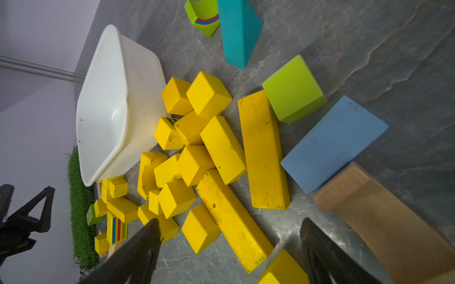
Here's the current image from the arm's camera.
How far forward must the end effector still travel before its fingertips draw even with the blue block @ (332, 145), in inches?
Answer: 1.1 inches in the pointing direction.
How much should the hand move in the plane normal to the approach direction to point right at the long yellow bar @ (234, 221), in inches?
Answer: Go 0.2 inches right and 1.8 inches down.
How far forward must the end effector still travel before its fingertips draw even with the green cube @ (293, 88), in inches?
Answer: 1.7 inches in the pointing direction.
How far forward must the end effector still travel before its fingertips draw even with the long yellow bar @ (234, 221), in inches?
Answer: 1.5 inches in the pointing direction.
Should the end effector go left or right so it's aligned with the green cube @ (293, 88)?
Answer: Pretty sure it's right.
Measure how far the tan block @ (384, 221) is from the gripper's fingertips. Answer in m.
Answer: About 0.089 meters straight-line.
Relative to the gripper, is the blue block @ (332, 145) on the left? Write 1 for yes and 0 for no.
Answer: 0
